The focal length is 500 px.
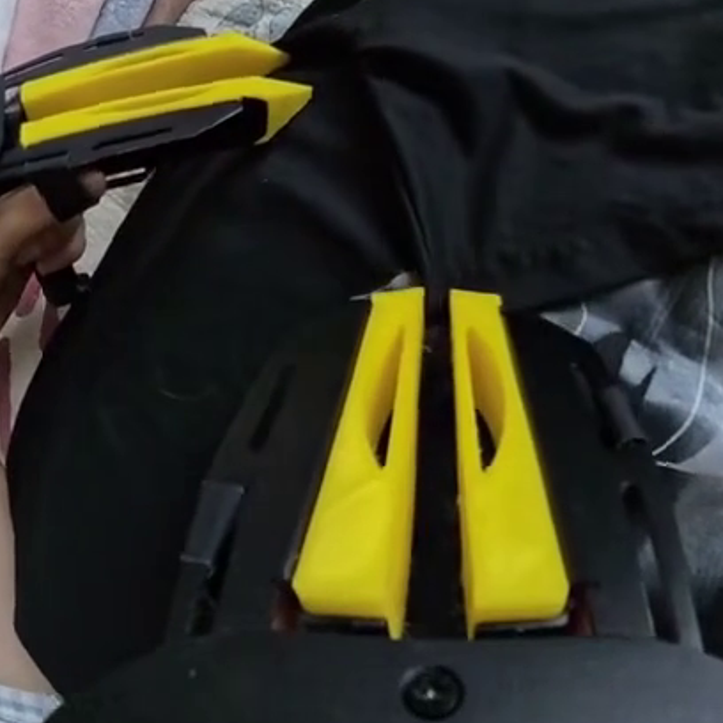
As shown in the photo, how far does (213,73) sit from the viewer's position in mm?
179

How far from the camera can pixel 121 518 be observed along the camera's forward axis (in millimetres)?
213

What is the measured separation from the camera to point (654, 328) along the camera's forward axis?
5.34 inches

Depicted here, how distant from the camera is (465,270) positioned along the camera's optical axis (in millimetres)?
163

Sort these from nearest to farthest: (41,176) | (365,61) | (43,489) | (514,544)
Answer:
1. (514,544)
2. (41,176)
3. (365,61)
4. (43,489)

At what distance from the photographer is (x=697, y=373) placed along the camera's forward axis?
0.129 meters

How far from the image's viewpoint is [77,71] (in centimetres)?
16.3

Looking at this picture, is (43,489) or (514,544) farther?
(43,489)

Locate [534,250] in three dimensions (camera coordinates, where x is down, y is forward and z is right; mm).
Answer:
(-36, 155, 57)

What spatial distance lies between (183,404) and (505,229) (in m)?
0.143

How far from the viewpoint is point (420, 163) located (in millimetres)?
169

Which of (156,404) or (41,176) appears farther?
(156,404)

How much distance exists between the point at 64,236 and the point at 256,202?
0.288 ft

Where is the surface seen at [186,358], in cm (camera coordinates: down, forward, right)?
(0.0, 20.2, -7.2)

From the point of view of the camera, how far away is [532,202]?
0.157m

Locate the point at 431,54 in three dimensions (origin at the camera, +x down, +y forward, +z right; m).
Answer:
(-0.119, 0.169, 0.024)

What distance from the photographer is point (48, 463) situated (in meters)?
0.242

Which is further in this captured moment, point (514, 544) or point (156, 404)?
point (156, 404)

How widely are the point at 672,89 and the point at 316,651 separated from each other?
0.196 metres

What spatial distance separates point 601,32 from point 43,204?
0.737ft

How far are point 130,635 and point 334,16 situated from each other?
0.987 ft

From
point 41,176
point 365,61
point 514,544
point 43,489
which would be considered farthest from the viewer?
point 43,489

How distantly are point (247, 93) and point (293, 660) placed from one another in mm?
178
